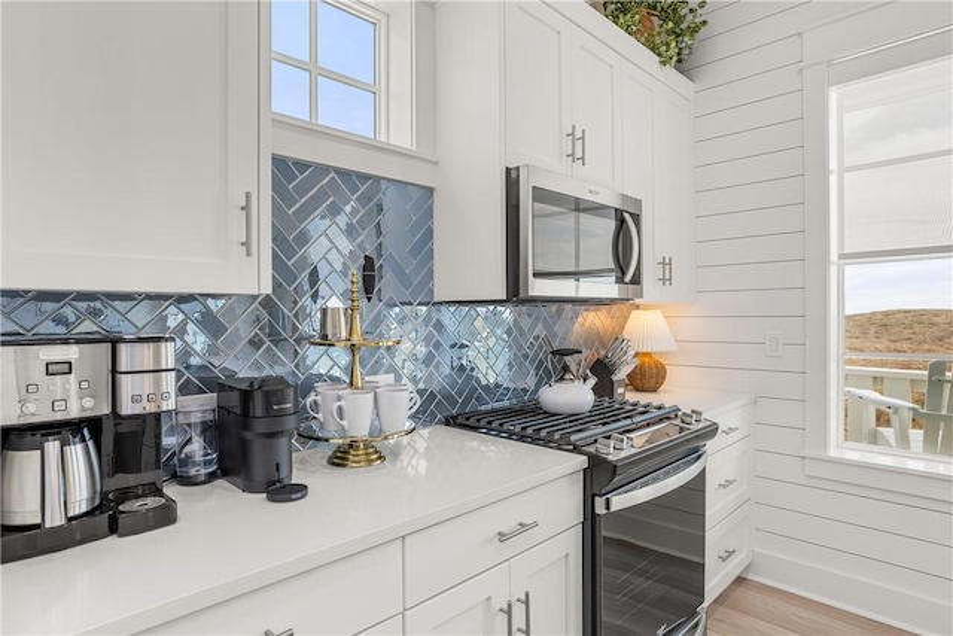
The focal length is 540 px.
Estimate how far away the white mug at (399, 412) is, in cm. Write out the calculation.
Opposite edges: (396, 383), (396, 433)
Physical size ≈ 13.6 cm
Size in pixels = 433 - 383 = 50 px
Depth = focal length × physical size / size in pixels = 540 × 13.6 / 50 = 146.9 cm
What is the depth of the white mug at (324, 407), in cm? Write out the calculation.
Opposite edges: (327, 382), (327, 431)
Physical size ≈ 12.8 cm
Size in pixels = 431 - 382 = 49 px
Depth = focal length × physical size / size in pixels = 540 × 12.8 / 49 = 141.1 cm
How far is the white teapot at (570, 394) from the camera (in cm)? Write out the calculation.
Opposite edges: (537, 398), (595, 396)
Physical size ≈ 21.4 cm
Size in pixels = √((595 - 537)² + (398 - 396)²) = 58 px
Depth = focal length × physical size / size in pixels = 540 × 21.4 / 58 = 199.2 cm
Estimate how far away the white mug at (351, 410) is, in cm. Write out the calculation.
Opposite edges: (353, 389), (353, 438)
Physical size ≈ 12.5 cm
Size in pixels = 438 - 389 = 49 px
Depth = focal length × physical size / size in pixels = 540 × 12.5 / 49 = 137.8 cm
